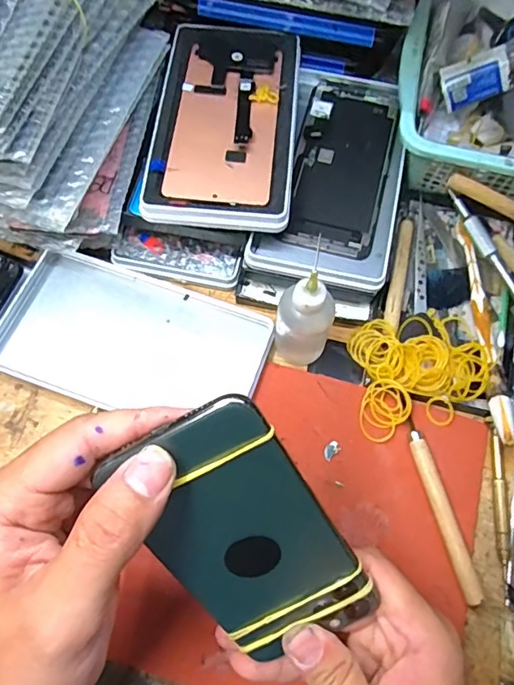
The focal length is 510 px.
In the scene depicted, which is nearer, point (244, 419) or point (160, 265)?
point (244, 419)

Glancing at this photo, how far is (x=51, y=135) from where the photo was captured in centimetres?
33.0

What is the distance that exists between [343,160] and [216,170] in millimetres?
110

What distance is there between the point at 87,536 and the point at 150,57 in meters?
0.35

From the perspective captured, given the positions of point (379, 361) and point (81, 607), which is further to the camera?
point (379, 361)

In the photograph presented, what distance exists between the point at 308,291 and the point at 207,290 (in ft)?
0.40

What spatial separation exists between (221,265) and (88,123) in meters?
0.14

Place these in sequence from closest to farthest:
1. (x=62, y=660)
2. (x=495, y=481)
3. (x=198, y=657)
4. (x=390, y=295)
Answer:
(x=62, y=660) < (x=198, y=657) < (x=495, y=481) < (x=390, y=295)

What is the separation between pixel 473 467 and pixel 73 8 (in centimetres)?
38.9

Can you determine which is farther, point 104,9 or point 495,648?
point 104,9

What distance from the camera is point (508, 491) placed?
337mm

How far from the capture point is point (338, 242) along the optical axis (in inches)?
14.66

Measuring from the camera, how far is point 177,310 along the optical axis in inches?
15.11

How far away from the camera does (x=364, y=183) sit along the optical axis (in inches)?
15.42

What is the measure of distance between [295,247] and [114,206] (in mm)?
133

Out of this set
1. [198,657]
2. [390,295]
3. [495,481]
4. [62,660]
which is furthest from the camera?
[390,295]

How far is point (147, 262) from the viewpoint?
0.39 meters

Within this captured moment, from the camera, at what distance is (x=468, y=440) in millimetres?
354

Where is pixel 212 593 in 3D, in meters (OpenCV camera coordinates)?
(-0.020, 0.112, 0.228)

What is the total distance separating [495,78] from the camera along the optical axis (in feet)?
1.22

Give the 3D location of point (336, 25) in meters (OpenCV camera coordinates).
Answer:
(0.061, -0.243, 0.392)

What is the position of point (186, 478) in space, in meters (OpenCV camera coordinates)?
(-0.027, 0.052, 0.195)

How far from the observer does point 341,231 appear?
0.38m
